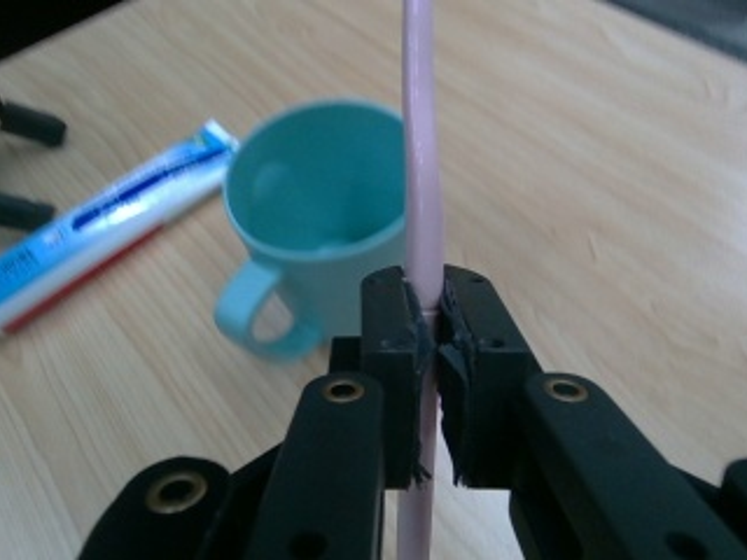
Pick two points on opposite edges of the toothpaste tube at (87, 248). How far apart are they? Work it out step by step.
Actual size ≈ 3.6 cm
Edges: (66, 215), (100, 268)
Size in the image = sqrt((100 - 66)^2 + (268 - 215)^2) = 63 px
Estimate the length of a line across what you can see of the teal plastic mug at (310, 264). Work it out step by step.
Actual size ≈ 11.9 cm
Edges: (303, 353), (323, 104)
Size in the image = sqrt((323 - 303)^2 + (353 - 104)^2) = 250 px
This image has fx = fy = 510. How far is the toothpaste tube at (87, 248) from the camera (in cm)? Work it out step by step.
Depth = focal length * actual size / size in the image = 510 * 3.6 / 63 = 29.1 cm
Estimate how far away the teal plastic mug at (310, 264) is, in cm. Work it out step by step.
Depth = focal length * actual size / size in the image = 510 * 11.9 / 250 = 24.3 cm
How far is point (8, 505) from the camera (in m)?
0.25
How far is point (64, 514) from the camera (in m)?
0.24
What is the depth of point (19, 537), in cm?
23.9
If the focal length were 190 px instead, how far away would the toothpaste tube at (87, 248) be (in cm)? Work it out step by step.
Depth = focal length * actual size / size in the image = 190 * 3.6 / 63 = 10.9 cm
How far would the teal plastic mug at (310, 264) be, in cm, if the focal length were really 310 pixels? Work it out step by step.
Depth = focal length * actual size / size in the image = 310 * 11.9 / 250 = 14.8 cm
